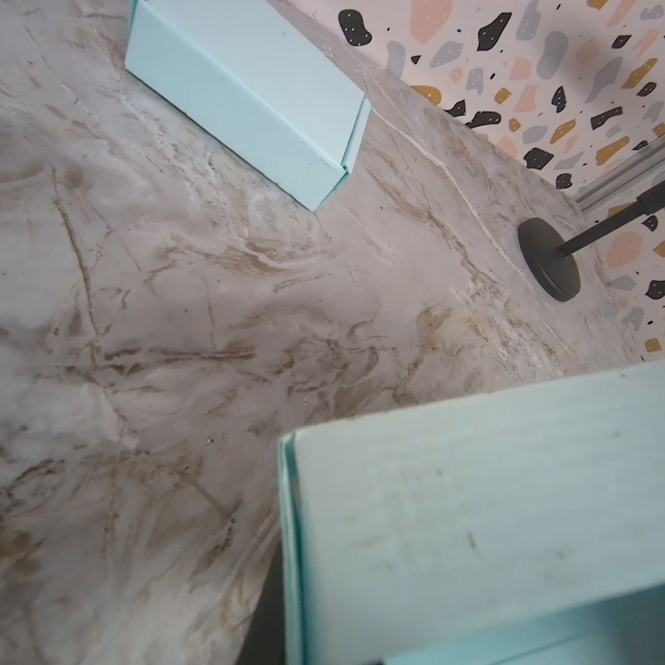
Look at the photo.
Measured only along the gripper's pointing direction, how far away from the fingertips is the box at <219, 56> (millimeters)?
about 217 mm

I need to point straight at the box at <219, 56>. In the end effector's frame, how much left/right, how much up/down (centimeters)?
4.9 cm to the left and 13.5 cm up

